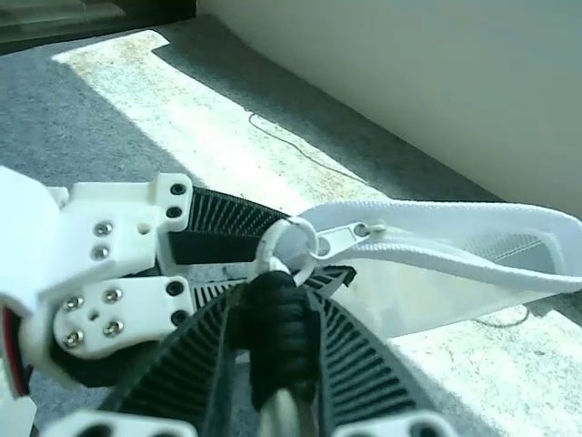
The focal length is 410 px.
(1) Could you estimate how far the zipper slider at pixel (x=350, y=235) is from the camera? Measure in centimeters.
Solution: ~15.9 cm
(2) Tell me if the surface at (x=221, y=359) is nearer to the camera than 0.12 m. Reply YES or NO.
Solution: YES
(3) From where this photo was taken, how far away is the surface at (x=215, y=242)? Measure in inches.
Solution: ~6.3 in
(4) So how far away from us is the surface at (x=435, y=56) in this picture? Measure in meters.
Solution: ~0.497 m
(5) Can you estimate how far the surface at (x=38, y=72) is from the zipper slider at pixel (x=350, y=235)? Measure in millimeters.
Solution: ~584 mm
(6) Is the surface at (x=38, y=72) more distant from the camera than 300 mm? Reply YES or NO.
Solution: YES
